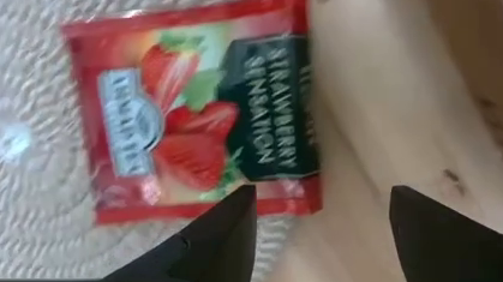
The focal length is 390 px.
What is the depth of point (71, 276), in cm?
13.9
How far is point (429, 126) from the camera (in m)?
0.123
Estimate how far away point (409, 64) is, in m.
0.120
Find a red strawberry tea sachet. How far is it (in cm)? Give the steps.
Position in the image: (193, 75)
Endpoints: (83, 119), (308, 103)
Apparent size = sqrt((308 - 83)**2 + (119 - 103)**2) = 226 px
Real size ~ 7.0 cm
Distance from the camera = focal length * real size / apparent size = 390 * 7.0 / 226 = 12.1 cm
